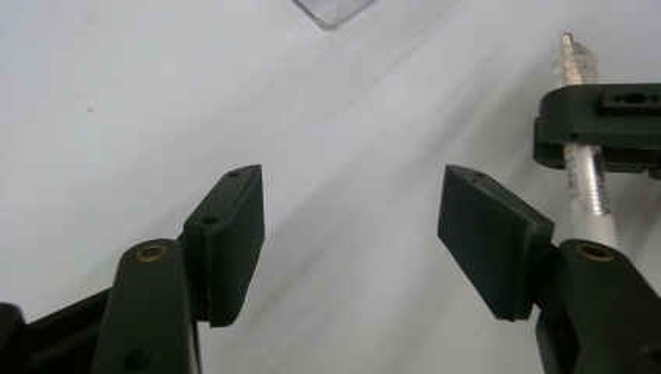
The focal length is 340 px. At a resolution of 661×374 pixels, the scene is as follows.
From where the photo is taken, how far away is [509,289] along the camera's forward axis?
8.0 centimetres

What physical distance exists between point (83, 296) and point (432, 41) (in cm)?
23.8

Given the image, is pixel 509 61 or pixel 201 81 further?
pixel 509 61

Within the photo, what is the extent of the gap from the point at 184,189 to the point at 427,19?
191 millimetres

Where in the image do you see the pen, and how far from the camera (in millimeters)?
(583,167), 128 millimeters

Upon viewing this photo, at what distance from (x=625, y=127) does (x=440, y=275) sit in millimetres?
99

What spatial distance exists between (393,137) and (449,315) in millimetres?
98

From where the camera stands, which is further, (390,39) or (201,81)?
(390,39)

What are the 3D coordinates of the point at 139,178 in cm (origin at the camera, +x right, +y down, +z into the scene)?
(-9.1, -0.4, 16.0)

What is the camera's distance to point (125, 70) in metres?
0.176

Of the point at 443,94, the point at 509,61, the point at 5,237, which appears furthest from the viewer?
the point at 509,61

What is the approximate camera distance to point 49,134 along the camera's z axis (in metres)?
0.158

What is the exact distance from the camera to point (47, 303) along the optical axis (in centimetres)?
13.8

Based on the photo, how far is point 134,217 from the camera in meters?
0.154

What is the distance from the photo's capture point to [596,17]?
267 millimetres

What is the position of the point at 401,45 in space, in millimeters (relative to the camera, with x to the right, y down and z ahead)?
(45, -91, 217)

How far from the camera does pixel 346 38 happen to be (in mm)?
210

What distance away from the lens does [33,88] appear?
164 millimetres
